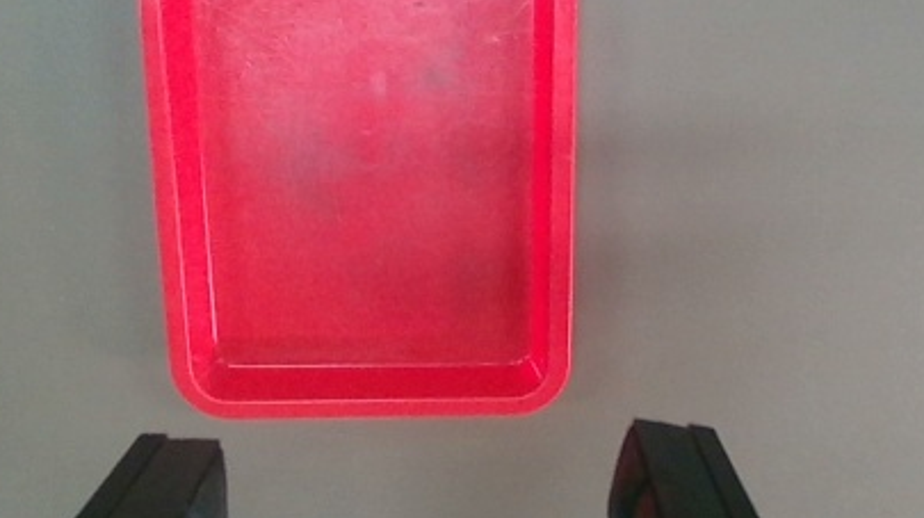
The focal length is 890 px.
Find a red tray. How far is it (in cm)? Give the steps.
Position in the image: (363, 60)
Edge pixels: (154, 159), (571, 159)
Size in pixels = 571 - 154 = 417 px
Real size ≈ 26.2 cm
Distance = focal length × real size / size in pixels = 890 × 26.2 / 417 = 55.9 cm
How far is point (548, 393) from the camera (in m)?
0.588
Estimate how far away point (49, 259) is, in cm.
59.5
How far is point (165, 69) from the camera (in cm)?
54.1
